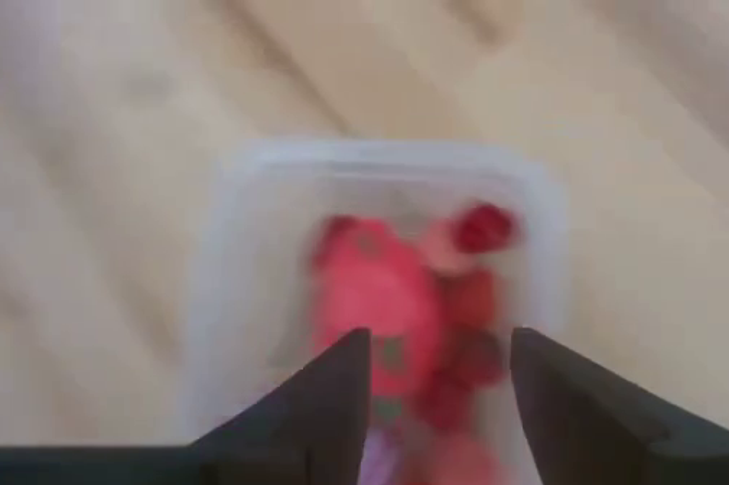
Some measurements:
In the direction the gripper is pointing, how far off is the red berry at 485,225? 0.055 m.
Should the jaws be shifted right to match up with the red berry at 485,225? Yes.
